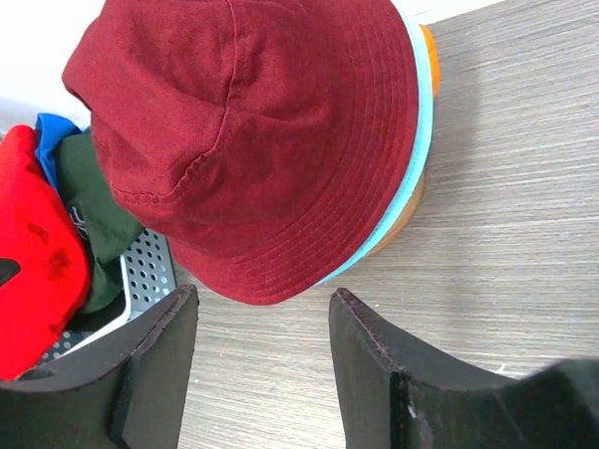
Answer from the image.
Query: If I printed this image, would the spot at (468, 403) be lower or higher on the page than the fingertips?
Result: lower
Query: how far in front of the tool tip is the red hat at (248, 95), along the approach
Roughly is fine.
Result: 11 cm
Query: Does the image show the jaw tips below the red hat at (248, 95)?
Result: yes
